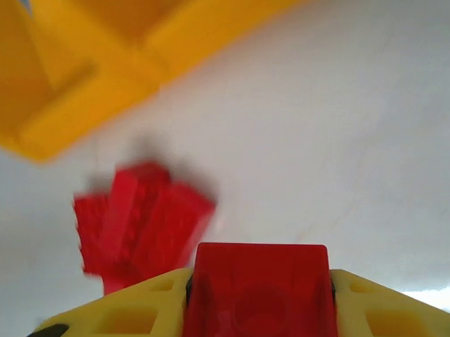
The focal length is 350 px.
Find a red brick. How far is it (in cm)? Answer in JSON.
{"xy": [259, 320], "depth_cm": 7.6}
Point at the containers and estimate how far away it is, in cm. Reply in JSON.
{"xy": [186, 27], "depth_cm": 16.6}
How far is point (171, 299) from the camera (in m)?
0.073
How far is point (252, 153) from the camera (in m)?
0.212
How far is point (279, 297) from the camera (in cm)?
7.7
